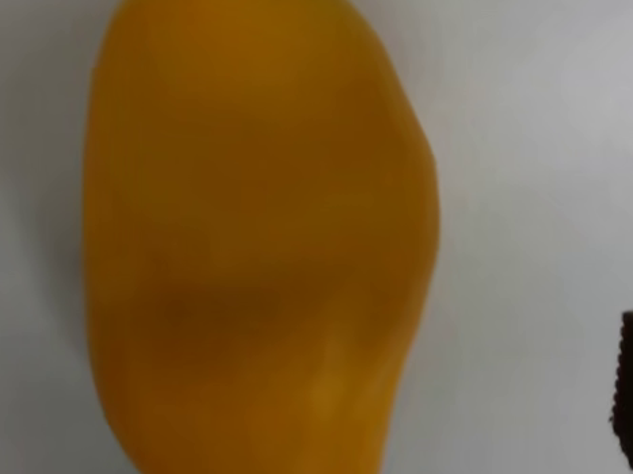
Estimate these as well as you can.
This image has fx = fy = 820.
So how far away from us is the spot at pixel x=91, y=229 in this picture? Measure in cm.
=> I'd say 16 cm.
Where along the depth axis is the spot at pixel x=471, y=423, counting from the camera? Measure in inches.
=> Around 8 in.
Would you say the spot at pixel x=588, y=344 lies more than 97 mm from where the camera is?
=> Yes.
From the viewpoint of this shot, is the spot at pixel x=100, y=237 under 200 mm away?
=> Yes.
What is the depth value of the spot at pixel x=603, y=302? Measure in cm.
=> 20 cm.
